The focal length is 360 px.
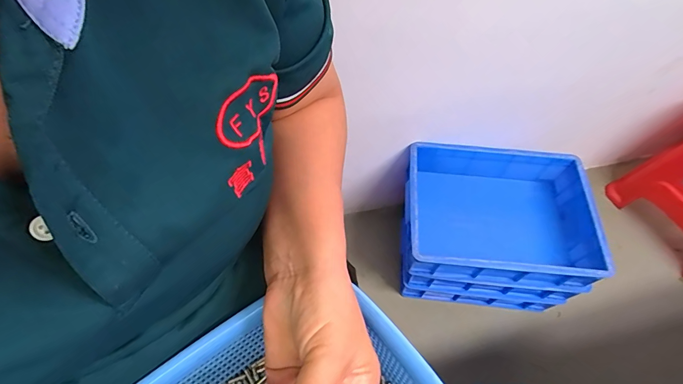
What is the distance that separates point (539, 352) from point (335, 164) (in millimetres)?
1272

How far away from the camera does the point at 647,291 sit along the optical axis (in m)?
1.108

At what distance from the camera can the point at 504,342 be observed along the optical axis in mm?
1285

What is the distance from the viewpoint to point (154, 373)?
266mm

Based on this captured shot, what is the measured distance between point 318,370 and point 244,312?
0.102m

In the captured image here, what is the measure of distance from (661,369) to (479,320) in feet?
1.645

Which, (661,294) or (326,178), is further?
(661,294)

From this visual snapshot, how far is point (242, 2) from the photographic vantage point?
171mm

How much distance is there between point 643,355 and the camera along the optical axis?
3.546 feet

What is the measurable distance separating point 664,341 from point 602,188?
483mm

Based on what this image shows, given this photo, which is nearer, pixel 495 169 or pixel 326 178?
pixel 326 178

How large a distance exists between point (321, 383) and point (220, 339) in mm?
110

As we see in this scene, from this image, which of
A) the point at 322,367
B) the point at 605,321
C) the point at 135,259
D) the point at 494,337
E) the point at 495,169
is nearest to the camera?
the point at 135,259

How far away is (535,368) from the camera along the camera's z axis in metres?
1.216

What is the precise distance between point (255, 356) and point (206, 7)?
0.276 meters

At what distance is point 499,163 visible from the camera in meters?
0.914

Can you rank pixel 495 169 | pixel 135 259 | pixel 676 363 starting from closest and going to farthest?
pixel 135 259
pixel 495 169
pixel 676 363

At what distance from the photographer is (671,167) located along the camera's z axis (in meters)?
1.012

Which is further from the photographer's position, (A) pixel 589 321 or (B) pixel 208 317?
(A) pixel 589 321

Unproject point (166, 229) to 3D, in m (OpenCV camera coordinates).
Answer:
(-0.082, 0.018, 0.169)

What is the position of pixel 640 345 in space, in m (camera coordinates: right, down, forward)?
(0.903, 0.463, 1.094)

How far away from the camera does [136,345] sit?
0.848 feet

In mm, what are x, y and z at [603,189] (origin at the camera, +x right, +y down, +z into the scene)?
(883, -7, 1220)
